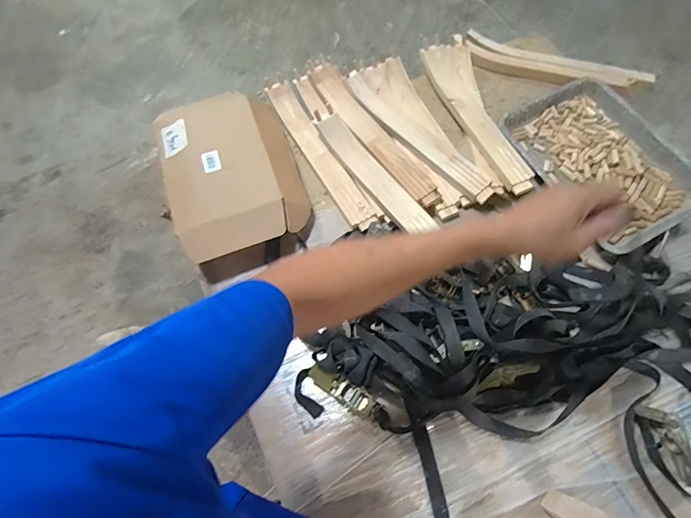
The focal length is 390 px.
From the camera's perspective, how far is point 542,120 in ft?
2.777

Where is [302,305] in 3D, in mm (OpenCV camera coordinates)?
(-38, 42, 362)

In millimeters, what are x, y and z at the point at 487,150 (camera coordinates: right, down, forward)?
(302, -229, 794)

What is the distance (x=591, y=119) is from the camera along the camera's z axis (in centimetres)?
83.4

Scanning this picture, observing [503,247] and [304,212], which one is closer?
[503,247]

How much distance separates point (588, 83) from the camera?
2.811 feet

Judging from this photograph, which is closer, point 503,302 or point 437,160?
point 503,302

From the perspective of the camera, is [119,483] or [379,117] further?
[379,117]

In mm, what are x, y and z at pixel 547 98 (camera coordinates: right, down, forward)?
(459, -363, 837)

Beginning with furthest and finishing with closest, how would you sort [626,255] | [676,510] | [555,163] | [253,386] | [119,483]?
[555,163]
[626,255]
[676,510]
[253,386]
[119,483]

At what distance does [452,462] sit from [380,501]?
0.410ft

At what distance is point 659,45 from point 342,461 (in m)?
2.636

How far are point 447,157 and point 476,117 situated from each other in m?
0.120

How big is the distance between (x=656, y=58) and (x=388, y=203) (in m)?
2.133

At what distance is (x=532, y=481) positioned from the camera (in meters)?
0.580

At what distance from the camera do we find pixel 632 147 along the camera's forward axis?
0.792m

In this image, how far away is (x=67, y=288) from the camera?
64.04 inches

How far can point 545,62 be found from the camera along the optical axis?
35.35 inches

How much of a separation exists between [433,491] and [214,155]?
709 millimetres

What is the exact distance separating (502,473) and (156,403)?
0.568 metres

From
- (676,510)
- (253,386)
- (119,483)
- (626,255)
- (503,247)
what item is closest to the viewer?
(119,483)

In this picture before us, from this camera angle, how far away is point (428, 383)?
617 millimetres

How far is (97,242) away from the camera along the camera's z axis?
1.666 m
